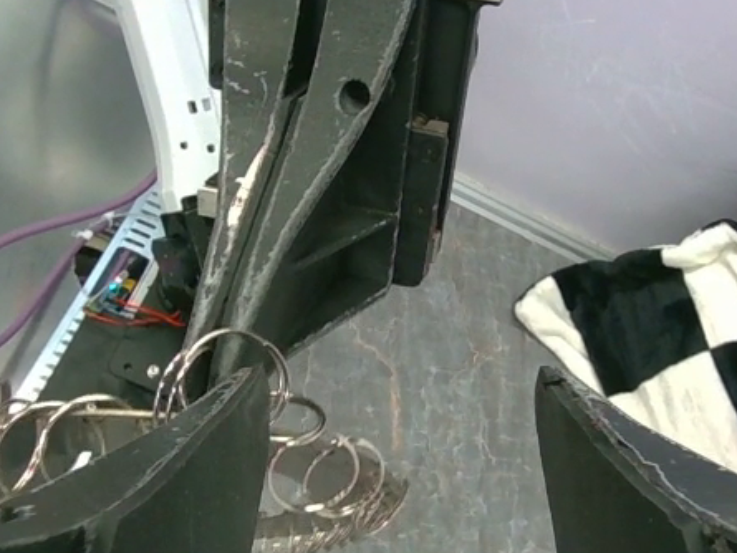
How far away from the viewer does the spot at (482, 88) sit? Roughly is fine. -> around 77cm
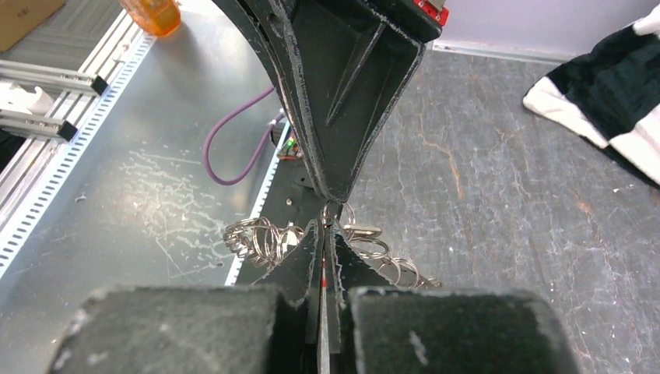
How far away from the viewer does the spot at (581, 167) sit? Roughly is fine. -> around 50cm
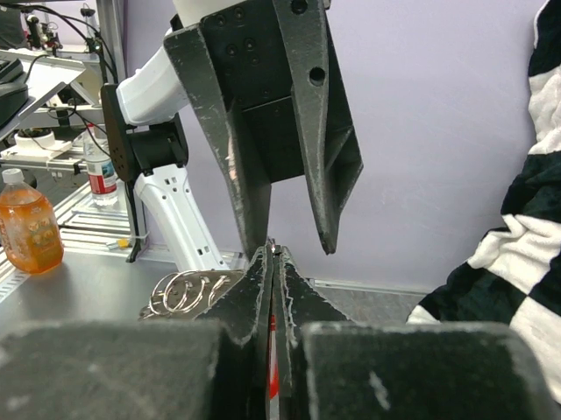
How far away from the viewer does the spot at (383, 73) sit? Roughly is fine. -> around 65cm
